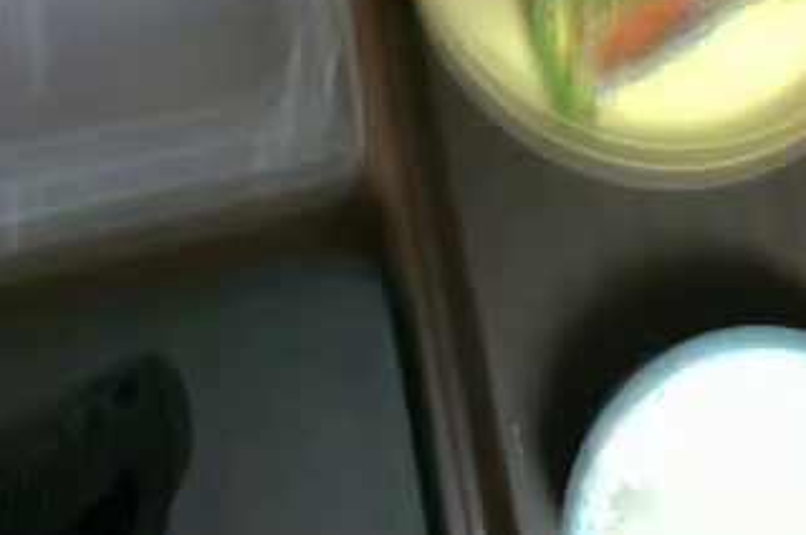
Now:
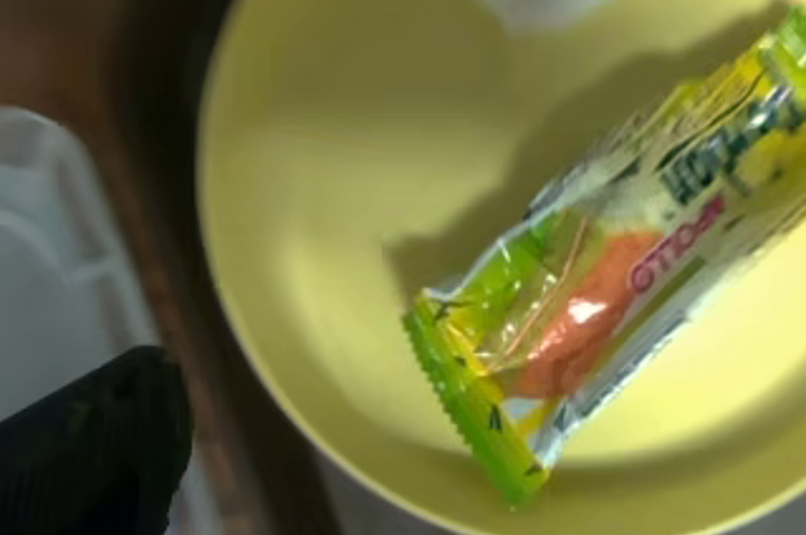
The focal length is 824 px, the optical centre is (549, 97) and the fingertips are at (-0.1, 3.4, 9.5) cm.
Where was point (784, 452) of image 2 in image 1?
[756, 138]
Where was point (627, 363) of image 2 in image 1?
[664, 57]
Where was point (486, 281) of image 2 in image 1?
out of view
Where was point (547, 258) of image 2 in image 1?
out of view
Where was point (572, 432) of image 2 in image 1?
[620, 92]
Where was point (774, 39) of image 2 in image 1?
out of view
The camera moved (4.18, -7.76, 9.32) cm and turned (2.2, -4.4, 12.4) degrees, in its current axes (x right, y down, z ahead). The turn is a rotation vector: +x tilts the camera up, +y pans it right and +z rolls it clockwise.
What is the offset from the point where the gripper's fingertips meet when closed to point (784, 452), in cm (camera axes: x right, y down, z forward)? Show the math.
Match in image 1: (756, 138)
Lens distortion: small
With the camera's turn undone = (756, 138) rotated by (-2.2, 4.4, -12.4) degrees = (832, 117)
Parallax in y = 117 - 452 = -335 px
Pixels from centre = 117 - 97 = 20 px
Depth = (focal length · move down - pixels from centre · move ahead) / parallax = (824 · (-7.76) - 20 · 9.32) / (-335) = (-6394.24 - 186.4) / (-335) = -6580.64 / (-335) = 19.6 cm
Right of the camera = (x - centre x) · depth / focal length = (784 - 549) · 19.6 / 824 = 5.6 cm
Down from the camera = (y - centre y) · depth / focal length = (452 - 97) · 19.6 / 824 = 8.4 cm
From the fingertips = (right, down, depth) - fingertips = (5.6, 8.4, 19.6) - (-0.1, 3.4, 9.5) = (5.7, 5.0, 10.1) cm
Would closing now pinch that exact spot? no
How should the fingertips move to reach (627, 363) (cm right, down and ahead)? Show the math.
Match in image 1: (664, 57)
Lens distortion: small
With the camera's turn undone = (664, 57) rotated by (-2.2, 4.4, -12.4) degrees = (721, 57)
Parallax in y = 57 - 363 = -306 px
Pixels from centre = 57 - 97 = -40 px
Depth = (focal length · move down - pixels from centre · move ahead) / parallax = (824 · (-7.76) - (-40) · 9.32) / (-306) = (-6394.24 - (-372.8)) / (-306) = -6021.44 / (-306) = 19.7 cm
Right of the camera = (x - centre x) · depth / focal length = (627 - 549) · 19.7 / 824 = 1.9 cm
Down from the camera = (y - centre y) · depth / focal length = (363 - 97) · 19.7 / 824 = 6.4 cm
From the fingertips = (right, down, depth) - fingertips = (1.9, 6.4, 19.7) - (-0.1, 3.4, 9.5) = (2.0, 3.0, 10.2) cm
Would closing now pinch that exact spot? no
